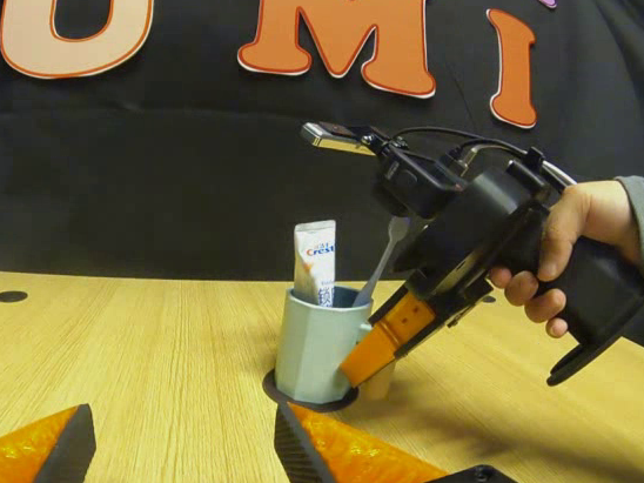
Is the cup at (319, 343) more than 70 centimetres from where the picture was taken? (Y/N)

N

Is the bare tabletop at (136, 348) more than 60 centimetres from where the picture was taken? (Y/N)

N

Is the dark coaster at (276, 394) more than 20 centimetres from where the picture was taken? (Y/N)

Y

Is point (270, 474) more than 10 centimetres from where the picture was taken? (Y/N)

Y

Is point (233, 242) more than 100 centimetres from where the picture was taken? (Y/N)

N

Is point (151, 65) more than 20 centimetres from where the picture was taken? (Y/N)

Y

